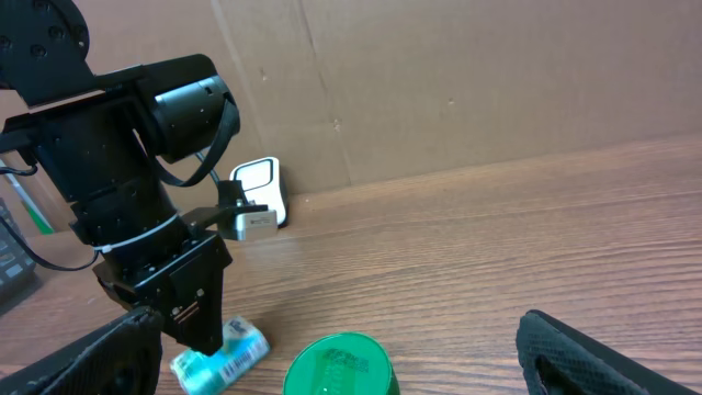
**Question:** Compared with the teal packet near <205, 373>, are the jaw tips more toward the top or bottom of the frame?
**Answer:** The jaw tips are closer to the top edge than the teal packet near <205, 373>.

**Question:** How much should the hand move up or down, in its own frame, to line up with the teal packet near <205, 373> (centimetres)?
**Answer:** About 18.6 cm down.

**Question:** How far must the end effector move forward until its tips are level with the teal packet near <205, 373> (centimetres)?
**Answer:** About 13.4 cm.

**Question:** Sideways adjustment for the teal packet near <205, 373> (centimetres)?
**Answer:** Estimate: 11.9 cm to the left.

